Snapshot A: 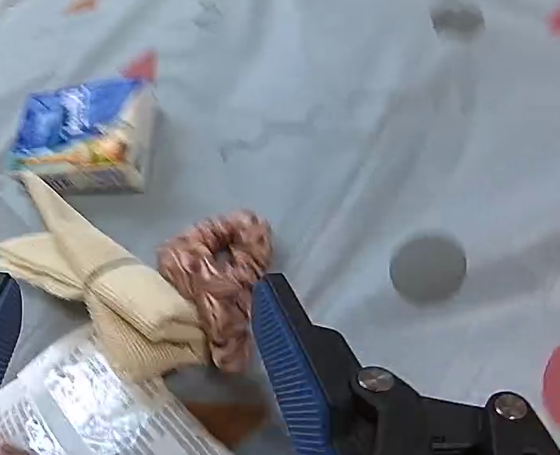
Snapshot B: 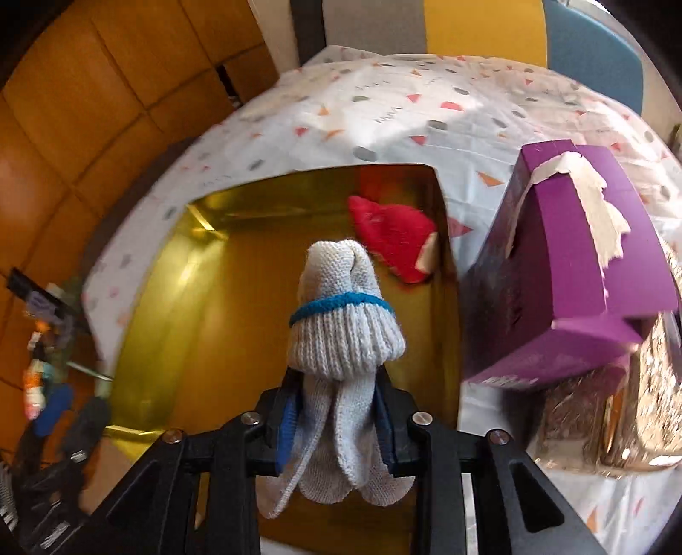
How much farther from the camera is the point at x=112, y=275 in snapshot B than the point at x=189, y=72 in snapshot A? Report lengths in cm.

9.9 cm

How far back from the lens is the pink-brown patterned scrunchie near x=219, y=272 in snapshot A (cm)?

17.4 cm

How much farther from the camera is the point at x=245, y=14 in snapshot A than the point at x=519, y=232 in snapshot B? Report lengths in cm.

17.3 cm

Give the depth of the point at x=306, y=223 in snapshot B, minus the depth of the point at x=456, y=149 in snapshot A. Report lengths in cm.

5.2 cm

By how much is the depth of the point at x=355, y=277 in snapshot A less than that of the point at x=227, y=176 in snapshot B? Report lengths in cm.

17.1 cm

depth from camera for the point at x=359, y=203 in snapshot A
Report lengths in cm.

21.3 cm

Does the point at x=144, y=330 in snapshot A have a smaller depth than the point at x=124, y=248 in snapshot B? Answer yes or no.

yes

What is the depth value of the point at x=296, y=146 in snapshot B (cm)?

34.6 cm

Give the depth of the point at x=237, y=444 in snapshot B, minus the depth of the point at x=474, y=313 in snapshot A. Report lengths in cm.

-12.2 cm

